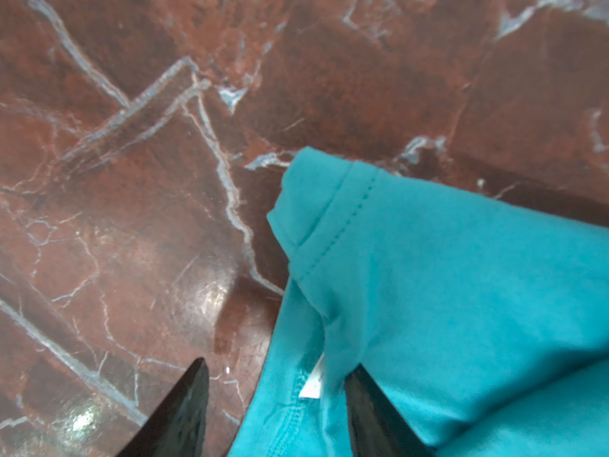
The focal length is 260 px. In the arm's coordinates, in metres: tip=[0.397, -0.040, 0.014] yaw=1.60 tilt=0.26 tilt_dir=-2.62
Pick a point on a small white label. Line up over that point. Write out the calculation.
Small white label: at (313, 382)
Spot straight below the gripper: (274, 366)
Gap right in the image ≈ 0.015 m
Gap up in the image ≈ -0.003 m
Image right, in the arm's axes = (cos(yaw), sin(yaw)) = (cos(1.60), sin(1.60)) = (-0.029, 1.000)
Image up, in the arm's axes = (-sin(yaw), cos(yaw)) = (-1.000, -0.029)
Move = gap right * image right + gap up * image up = 0.015 * (-0.029, 1.000) + (-0.003) * (-1.000, -0.029) = (0.003, 0.015) m
Target = tip + move = (0.397, -0.040) + (0.003, 0.015) = (0.400, -0.025) m
Length of the move = sqrt(0.003^2 + 0.015^2) = 0.015 m
Lined up to begin with (within 0.02 m)? 0.015 < 0.02, so yes
